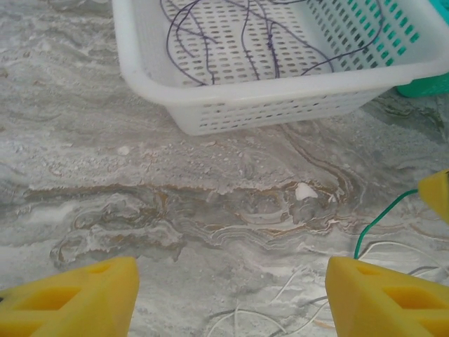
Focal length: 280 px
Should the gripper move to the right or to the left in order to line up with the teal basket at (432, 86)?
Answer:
right
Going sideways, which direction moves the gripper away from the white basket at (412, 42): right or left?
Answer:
left
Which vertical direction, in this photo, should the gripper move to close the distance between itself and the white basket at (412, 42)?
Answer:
up
